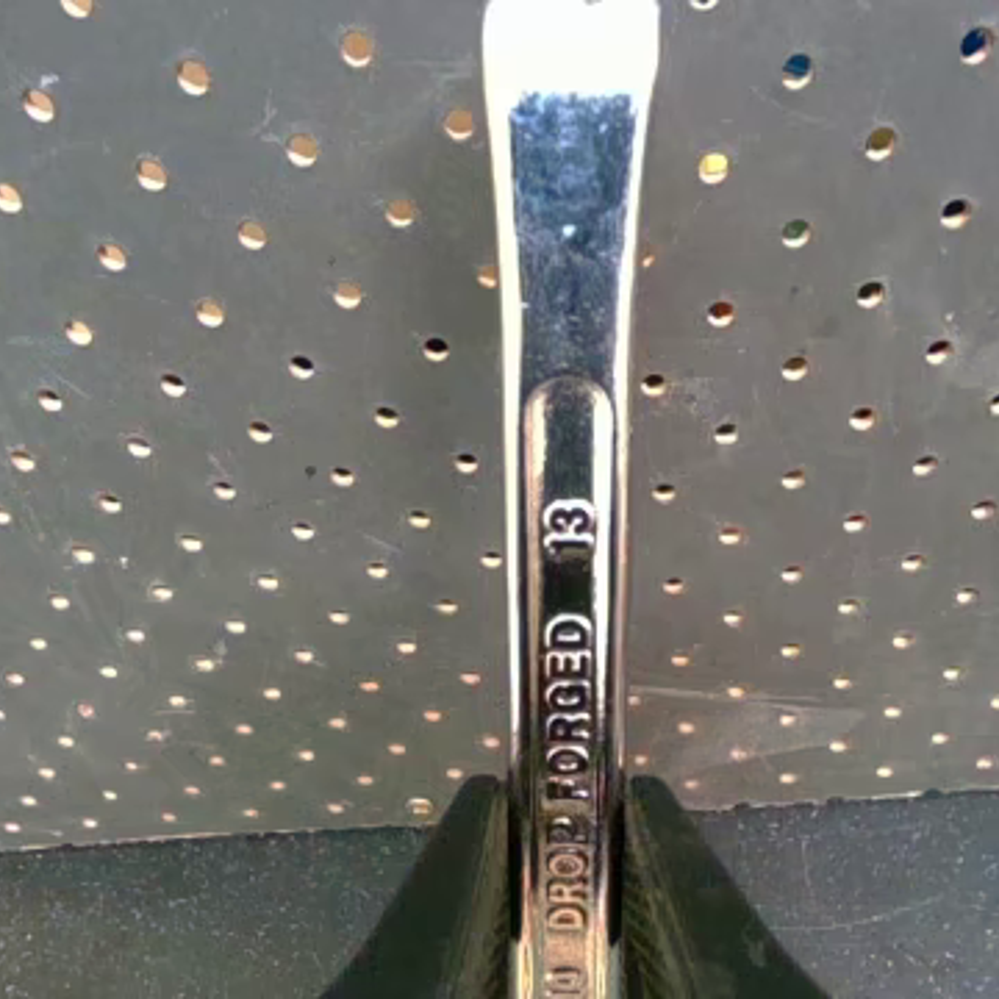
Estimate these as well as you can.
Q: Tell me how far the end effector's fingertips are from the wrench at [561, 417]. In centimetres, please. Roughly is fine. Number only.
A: 5
